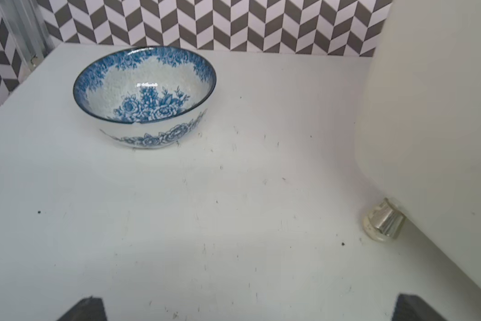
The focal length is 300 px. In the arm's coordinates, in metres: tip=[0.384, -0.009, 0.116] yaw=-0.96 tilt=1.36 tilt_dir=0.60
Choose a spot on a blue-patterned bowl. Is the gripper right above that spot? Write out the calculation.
Blue-patterned bowl: at (143, 89)
Spot straight below the gripper: below the image
Gap right in the image ≈ -0.088 m
Gap up in the image ≈ 0.226 m
Image right, in the arm's axes = (cos(yaw), sin(yaw)) = (cos(-0.96), sin(-0.96)) = (0.574, -0.819)
Image up, in the arm's axes = (-sin(yaw), cos(yaw)) = (0.819, 0.574)
Move = gap right * image right + gap up * image up = -0.088 * (0.574, -0.819) + 0.226 * (0.819, 0.574) = (0.135, 0.202) m
Target = tip + move = (0.384, -0.009) + (0.135, 0.202) = (0.519, 0.193) m
Distance to move = sqrt(0.135^2 + 0.202^2) = 0.243 m
Lined up (within 0.02 m)? 0.243 >= 0.02, so no
